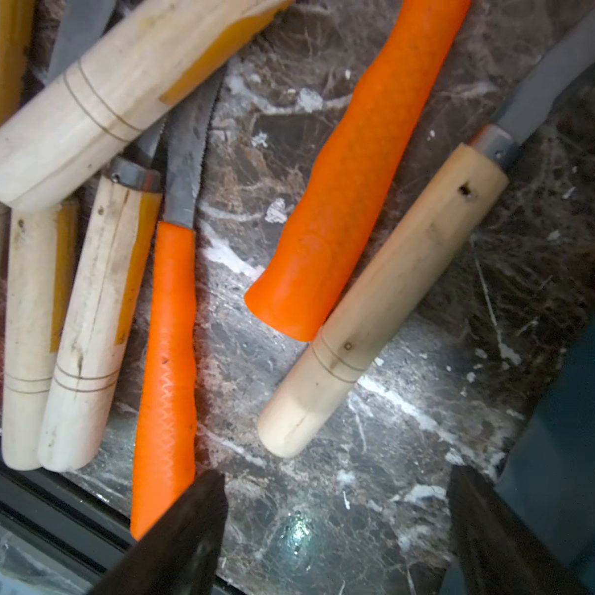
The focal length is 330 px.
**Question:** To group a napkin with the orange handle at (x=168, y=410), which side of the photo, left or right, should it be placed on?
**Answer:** left

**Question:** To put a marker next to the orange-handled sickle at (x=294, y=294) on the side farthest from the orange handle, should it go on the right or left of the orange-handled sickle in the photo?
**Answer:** right

